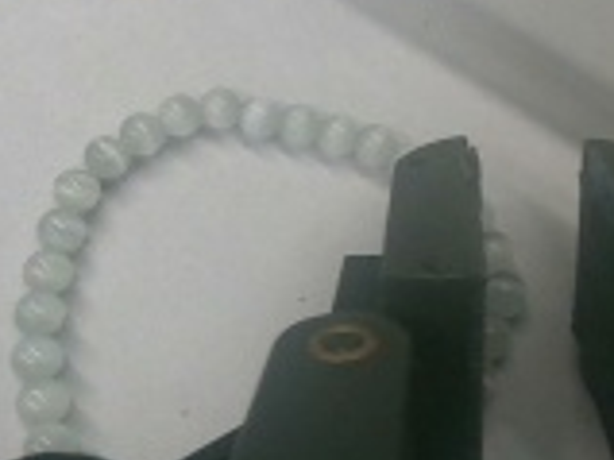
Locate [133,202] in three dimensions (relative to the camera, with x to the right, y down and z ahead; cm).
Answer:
(-2.3, -0.4, 12.0)

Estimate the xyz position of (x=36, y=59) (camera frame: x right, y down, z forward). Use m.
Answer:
(-0.039, -0.025, 0.134)

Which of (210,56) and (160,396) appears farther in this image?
(210,56)

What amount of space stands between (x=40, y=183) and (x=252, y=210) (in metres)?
0.030

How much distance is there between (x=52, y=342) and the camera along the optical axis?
113mm

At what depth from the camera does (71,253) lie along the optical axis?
4.67 inches

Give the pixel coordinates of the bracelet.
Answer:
(152, 168)

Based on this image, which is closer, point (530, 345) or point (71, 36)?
point (530, 345)

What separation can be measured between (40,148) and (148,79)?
18 mm

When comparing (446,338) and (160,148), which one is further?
(160,148)

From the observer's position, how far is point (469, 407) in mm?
74

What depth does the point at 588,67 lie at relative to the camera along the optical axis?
11.7 cm

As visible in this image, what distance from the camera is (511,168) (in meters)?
0.113

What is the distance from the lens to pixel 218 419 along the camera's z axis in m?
0.105

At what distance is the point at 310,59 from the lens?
0.126m

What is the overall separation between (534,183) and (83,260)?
61mm

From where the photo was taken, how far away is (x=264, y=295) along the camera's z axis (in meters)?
0.111
